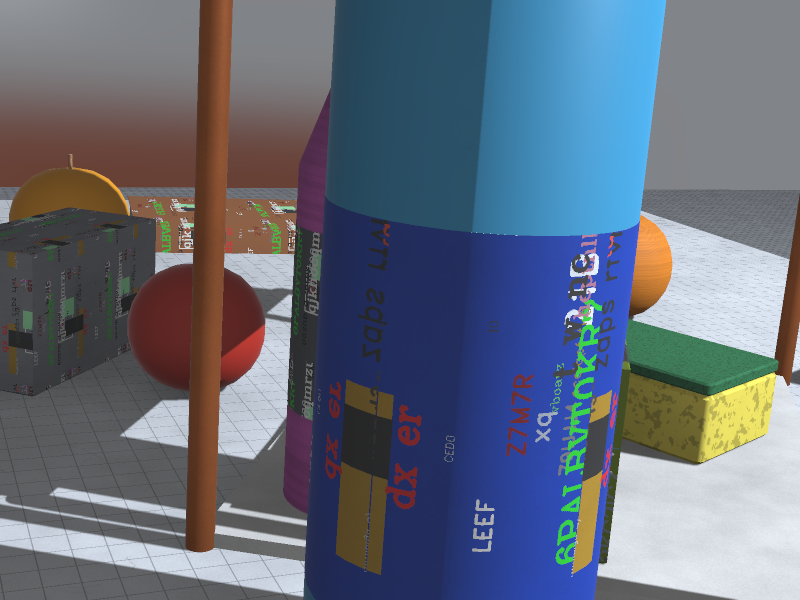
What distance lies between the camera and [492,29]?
279mm

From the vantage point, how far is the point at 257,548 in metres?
0.453

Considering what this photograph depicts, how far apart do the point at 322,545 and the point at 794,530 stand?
0.809ft

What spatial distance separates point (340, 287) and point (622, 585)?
0.189 meters

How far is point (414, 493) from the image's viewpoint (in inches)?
12.21

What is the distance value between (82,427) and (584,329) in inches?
13.16

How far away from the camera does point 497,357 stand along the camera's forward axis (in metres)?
0.299

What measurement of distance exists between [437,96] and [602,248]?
2.30 inches

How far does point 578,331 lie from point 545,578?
2.74 inches

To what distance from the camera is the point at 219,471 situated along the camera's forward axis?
528 mm

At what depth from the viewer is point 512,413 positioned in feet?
0.995

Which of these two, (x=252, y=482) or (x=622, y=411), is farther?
(x=252, y=482)

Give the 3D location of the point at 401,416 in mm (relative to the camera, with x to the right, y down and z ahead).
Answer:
(0, 30, 307)

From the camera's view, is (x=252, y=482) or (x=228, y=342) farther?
(x=228, y=342)

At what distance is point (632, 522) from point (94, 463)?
236mm

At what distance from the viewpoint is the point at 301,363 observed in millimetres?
467

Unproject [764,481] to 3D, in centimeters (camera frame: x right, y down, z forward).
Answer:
(16.8, 8.4, 54.5)

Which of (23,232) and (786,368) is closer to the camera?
(23,232)

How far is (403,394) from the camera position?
30.5 centimetres

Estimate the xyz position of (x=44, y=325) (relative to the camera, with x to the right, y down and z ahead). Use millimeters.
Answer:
(-181, 13, 604)

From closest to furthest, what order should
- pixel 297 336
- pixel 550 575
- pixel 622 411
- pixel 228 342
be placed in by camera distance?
pixel 550 575
pixel 622 411
pixel 297 336
pixel 228 342

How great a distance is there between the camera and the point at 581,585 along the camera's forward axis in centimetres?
33.3

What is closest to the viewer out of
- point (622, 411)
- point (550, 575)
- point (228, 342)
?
point (550, 575)
